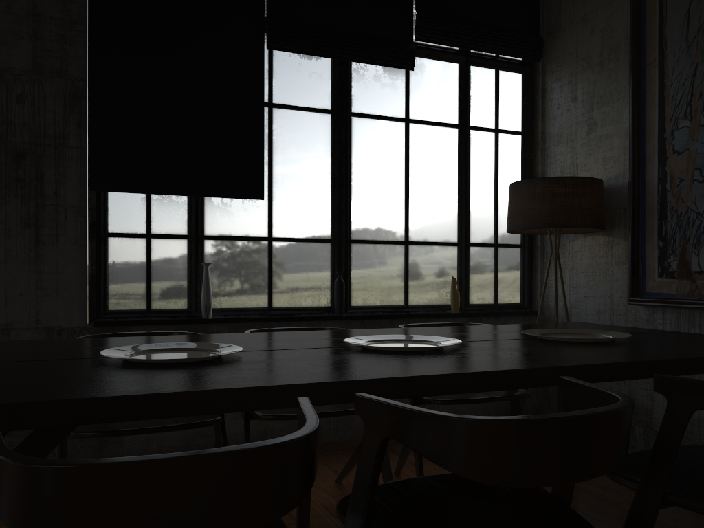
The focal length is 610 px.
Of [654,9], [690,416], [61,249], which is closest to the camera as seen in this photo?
[690,416]

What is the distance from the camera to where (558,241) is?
192 inches

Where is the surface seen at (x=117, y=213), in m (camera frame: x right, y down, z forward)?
(-1.66, -0.50, 4.30)

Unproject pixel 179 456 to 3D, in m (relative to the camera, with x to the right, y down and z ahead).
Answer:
(-0.31, 0.31, 1.09)

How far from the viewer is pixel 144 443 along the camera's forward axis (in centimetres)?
429

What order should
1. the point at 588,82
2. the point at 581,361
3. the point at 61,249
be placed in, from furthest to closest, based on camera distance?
the point at 588,82
the point at 61,249
the point at 581,361

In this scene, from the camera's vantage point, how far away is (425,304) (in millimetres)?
5259

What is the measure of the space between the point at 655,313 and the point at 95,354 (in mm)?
3846

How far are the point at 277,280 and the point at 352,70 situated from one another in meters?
1.83

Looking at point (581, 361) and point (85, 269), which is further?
point (85, 269)

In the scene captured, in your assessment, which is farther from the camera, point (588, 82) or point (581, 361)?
point (588, 82)

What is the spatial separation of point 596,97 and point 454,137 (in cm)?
119

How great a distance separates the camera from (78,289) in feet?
13.5

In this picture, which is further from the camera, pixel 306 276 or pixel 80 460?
pixel 306 276

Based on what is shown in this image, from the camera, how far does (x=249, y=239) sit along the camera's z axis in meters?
4.65

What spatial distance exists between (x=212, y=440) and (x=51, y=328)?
135 cm

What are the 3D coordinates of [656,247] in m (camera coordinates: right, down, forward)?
(2.20, -0.26, 4.40)

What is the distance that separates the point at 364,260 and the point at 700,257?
7.94 feet

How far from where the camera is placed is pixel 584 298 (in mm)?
5129

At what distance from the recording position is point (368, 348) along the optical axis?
2638 millimetres

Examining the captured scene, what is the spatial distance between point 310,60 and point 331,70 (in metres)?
0.18

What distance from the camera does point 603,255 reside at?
4.94 meters

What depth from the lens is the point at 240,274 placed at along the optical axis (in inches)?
183
